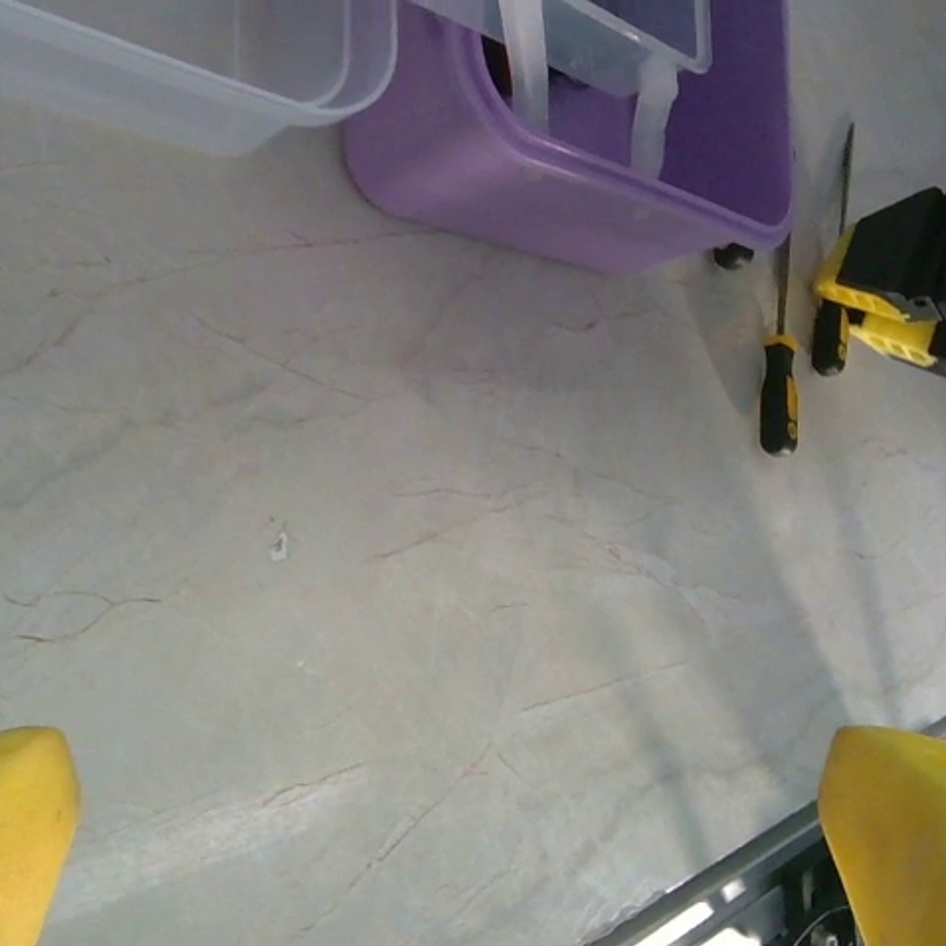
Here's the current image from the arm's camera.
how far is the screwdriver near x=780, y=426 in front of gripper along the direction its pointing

Roughly 0.275 m

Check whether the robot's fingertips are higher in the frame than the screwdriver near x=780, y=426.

No

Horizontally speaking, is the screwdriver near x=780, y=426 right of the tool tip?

Yes

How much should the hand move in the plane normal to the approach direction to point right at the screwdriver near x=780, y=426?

Right: 0.162 m and down: 0.068 m

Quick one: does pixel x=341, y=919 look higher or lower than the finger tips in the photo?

Lower

